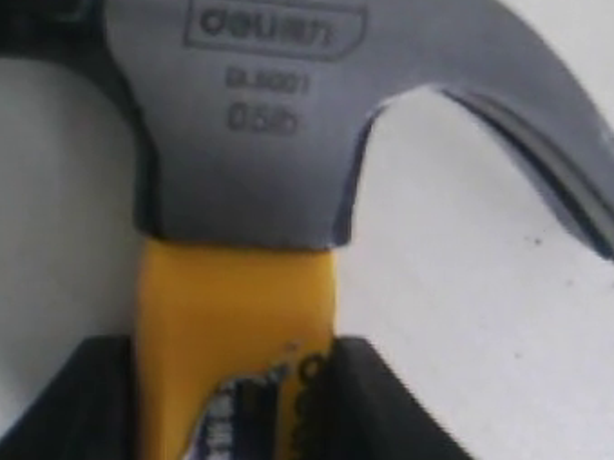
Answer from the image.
I'd like the distance from the camera to the spot at (459,415). Tell me briefly.
14.2 cm or so.
Give me the range from the camera to the spot at (558,453). Tell me briefly.
14.7 cm, roughly.
Find a hammer. Give the pixel, then the depth in cm.
(243,60), 9.6 cm
